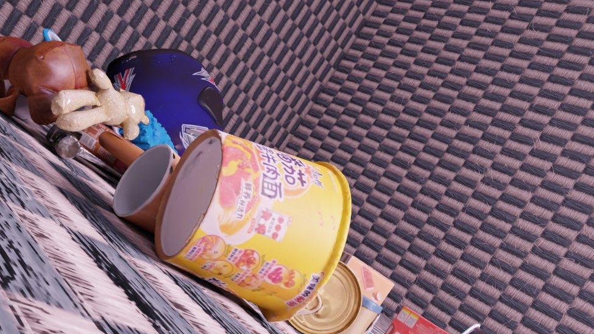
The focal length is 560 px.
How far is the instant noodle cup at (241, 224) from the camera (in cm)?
44.9
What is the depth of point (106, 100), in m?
0.683
